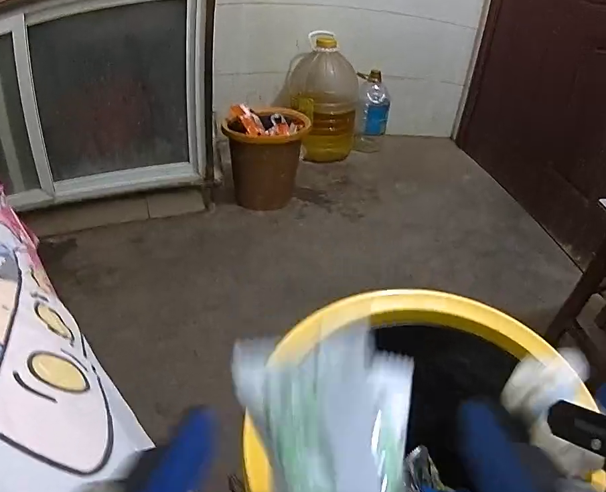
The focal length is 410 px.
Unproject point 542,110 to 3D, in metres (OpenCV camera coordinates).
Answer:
(0.892, -0.552, 1.330)

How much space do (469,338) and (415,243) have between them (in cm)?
92.0

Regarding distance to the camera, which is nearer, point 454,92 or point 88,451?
point 88,451

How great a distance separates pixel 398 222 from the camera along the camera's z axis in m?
1.308

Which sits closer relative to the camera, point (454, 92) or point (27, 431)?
point (27, 431)

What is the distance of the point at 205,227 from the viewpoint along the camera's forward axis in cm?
121.8

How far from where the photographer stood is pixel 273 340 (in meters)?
0.902

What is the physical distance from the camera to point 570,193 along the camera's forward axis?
1246mm

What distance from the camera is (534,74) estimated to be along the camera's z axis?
4.360ft

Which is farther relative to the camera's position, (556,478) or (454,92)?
(454,92)

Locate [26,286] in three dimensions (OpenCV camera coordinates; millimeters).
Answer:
(-245, 26, 303)

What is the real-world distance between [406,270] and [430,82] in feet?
3.578

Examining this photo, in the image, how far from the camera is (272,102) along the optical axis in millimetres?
1661

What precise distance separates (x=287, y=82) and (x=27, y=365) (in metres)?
1.556

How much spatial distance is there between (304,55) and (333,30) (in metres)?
0.177

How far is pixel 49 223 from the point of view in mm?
1129

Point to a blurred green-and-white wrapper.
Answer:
(333, 464)

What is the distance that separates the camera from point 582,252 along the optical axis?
1.205 meters
